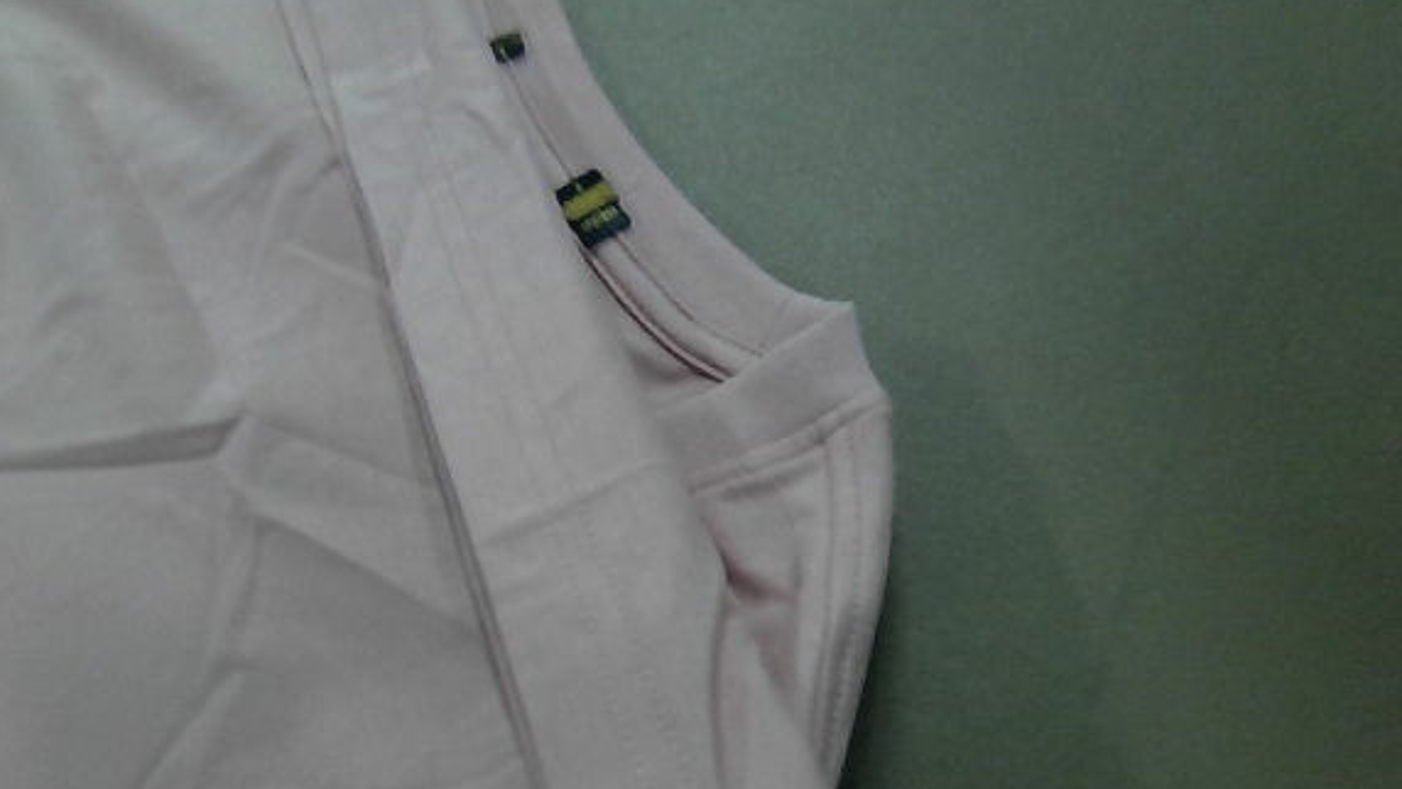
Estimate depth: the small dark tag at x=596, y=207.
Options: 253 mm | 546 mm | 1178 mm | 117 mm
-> 253 mm
